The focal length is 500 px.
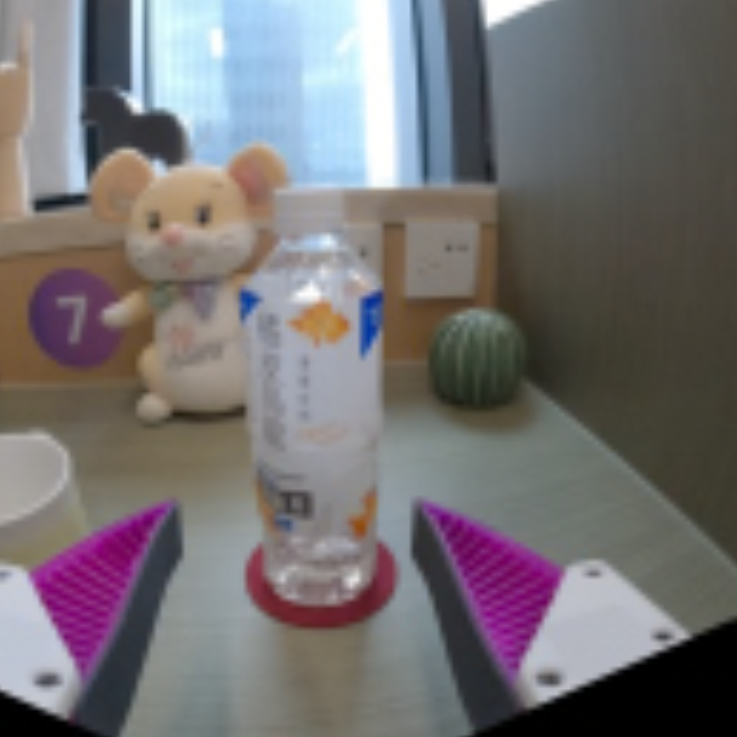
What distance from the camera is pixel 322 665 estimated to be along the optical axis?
0.212 meters

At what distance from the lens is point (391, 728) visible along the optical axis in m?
0.177

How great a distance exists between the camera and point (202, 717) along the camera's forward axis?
6.87 inches

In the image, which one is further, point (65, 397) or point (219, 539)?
point (65, 397)

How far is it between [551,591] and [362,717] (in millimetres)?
139

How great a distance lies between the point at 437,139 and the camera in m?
1.065

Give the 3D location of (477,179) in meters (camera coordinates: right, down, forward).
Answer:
(0.255, -0.413, 1.051)

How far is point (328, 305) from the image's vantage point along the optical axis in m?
0.182

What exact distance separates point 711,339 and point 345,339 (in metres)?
0.245

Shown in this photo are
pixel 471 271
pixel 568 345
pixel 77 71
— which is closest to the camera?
pixel 568 345

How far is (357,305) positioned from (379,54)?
1114 millimetres

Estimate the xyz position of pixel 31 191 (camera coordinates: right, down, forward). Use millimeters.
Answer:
(-557, -289, 658)

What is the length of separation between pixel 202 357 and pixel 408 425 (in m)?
0.189

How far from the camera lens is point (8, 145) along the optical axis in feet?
1.487

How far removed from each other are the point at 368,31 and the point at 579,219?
3.040 feet

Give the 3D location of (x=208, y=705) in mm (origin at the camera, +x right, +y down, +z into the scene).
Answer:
(-64, 159, 182)

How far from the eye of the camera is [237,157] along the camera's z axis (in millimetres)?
392

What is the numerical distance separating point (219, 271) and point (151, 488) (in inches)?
7.43

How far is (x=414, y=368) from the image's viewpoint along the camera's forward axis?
1.852 ft

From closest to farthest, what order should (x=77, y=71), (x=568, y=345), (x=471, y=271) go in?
(x=568, y=345) → (x=471, y=271) → (x=77, y=71)

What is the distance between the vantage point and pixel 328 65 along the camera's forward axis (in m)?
1.010

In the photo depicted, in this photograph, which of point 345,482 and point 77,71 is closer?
point 345,482

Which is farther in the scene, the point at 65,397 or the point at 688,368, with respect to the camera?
the point at 65,397
